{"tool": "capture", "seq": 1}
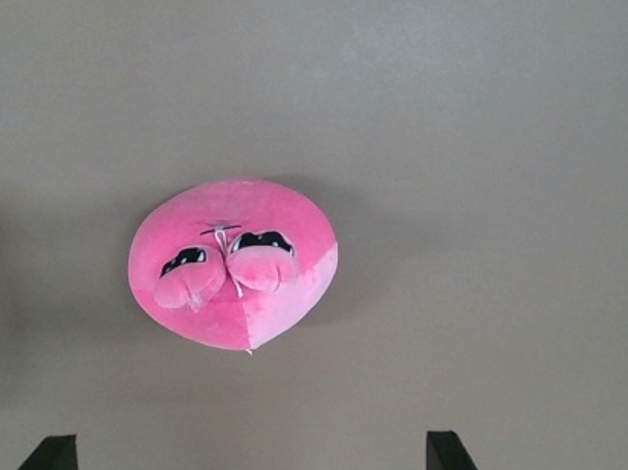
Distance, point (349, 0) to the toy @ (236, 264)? Approx. 11.6 inches
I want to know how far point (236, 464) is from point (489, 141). Approx. 17.5 inches
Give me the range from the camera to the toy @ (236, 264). Approx. 17.0 inches
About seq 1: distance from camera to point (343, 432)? Approx. 25.9 inches
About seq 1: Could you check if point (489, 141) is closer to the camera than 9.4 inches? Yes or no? No
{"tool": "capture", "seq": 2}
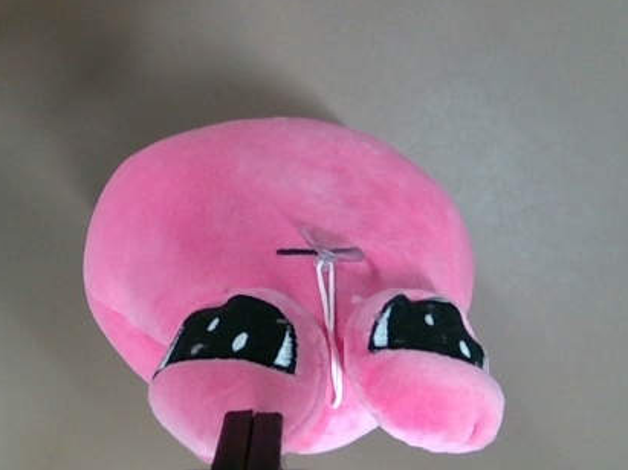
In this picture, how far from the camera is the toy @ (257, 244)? Approx. 9.7 inches
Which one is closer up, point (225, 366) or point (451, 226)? Point (225, 366)
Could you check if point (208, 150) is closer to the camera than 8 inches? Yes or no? No
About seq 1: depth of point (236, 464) Approx. 26.1 inches
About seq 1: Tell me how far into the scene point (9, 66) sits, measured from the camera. Approx. 22.4 inches
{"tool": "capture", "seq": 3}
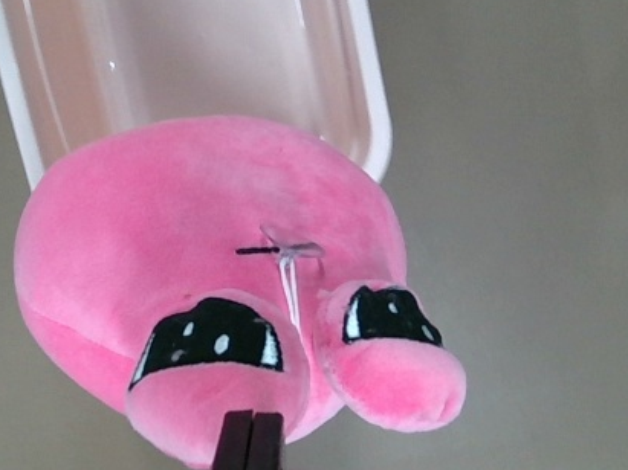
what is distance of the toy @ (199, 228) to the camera Approx. 8.5 inches
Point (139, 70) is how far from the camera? Approx. 19.8 inches
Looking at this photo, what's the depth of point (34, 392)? Approx. 20.9 inches
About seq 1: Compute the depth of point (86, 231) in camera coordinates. Approx. 23.8 inches
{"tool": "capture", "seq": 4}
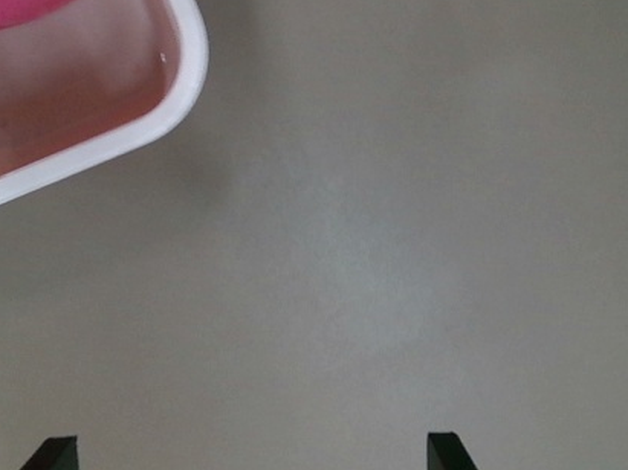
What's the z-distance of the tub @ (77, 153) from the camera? Approx. 13.4 inches
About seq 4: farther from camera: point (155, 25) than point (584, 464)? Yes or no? No
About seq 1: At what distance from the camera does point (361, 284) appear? Approx. 24.5 inches
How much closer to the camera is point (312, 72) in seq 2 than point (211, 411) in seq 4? 4.3 inches
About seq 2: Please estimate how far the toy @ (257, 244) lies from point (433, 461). Approx. 12.6 inches
